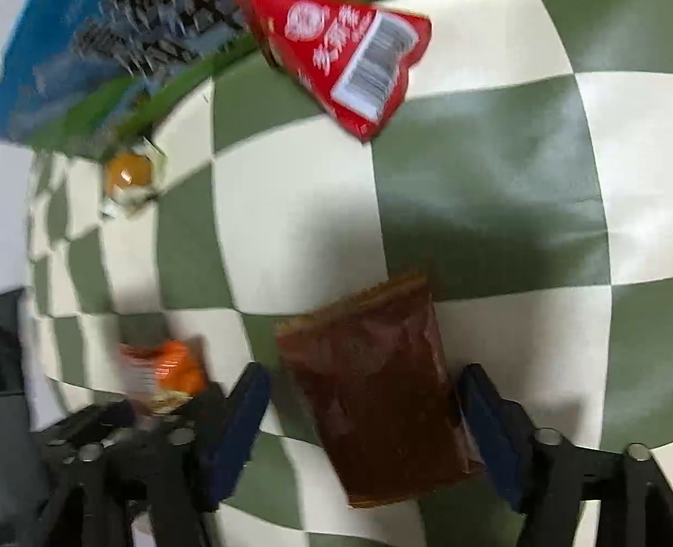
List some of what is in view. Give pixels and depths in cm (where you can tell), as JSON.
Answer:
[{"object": "red triangular packet", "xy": [344, 51], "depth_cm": 10.1}, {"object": "dark brown packet", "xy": [377, 396], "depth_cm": 10.7}, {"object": "blue-green milk carton box", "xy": [174, 7]}]

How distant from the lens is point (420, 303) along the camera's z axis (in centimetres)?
10.2

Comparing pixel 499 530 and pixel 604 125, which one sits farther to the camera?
pixel 499 530

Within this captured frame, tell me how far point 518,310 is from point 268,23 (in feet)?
0.448

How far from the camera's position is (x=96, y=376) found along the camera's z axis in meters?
0.233

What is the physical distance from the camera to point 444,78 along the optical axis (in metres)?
0.111

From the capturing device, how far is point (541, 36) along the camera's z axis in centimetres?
9.0

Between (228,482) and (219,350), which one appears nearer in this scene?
(228,482)

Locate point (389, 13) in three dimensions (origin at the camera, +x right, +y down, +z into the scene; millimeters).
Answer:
(17, -96, 96)

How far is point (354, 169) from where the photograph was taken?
127mm

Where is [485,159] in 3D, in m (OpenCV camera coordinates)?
(0.053, -0.041, 0.108)

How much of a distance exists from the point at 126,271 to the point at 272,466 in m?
0.151

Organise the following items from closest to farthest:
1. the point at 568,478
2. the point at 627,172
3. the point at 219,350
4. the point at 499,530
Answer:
the point at 568,478
the point at 627,172
the point at 499,530
the point at 219,350

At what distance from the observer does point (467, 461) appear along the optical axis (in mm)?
103

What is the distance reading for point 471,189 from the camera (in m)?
0.111

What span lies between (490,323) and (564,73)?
0.101 m

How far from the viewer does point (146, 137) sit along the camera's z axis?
0.187 metres

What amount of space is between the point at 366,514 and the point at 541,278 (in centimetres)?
14.1
